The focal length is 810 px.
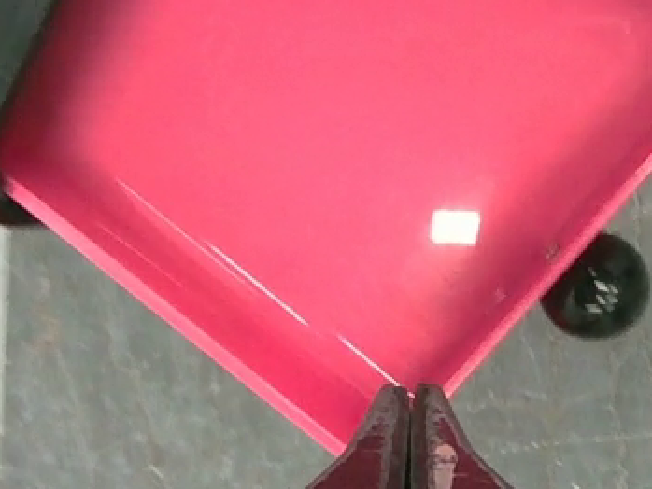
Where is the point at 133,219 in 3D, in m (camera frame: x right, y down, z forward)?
(-0.059, -0.007, 0.262)

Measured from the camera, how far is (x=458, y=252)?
24.2 centimetres

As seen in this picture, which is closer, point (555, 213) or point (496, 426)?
point (555, 213)

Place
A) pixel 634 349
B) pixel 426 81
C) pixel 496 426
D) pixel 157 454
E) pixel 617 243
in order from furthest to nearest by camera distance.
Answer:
1. pixel 157 454
2. pixel 496 426
3. pixel 634 349
4. pixel 426 81
5. pixel 617 243

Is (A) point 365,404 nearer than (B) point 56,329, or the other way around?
(A) point 365,404

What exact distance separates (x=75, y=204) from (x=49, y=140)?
0.065 ft

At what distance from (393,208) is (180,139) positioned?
0.069 meters

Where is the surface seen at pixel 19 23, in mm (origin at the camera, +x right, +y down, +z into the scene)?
(-74, -54, 212)

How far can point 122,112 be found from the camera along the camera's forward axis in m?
0.259

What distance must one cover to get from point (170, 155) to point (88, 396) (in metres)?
0.248

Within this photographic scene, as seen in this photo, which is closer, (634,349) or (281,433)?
(634,349)

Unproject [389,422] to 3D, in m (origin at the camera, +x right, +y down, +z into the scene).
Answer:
(0.009, 0.026, 0.115)

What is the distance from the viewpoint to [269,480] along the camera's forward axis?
0.408m

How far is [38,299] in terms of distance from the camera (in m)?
0.479

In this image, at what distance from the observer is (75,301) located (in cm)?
46.5

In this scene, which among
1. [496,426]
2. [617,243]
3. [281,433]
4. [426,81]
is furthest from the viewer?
[281,433]

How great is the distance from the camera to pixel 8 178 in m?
0.243

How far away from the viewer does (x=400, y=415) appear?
0.120 meters

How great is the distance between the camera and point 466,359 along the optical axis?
21.2cm

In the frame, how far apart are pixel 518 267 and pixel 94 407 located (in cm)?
30.8

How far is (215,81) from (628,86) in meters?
0.121

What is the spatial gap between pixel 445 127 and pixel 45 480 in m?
0.362

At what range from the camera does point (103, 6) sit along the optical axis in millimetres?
246
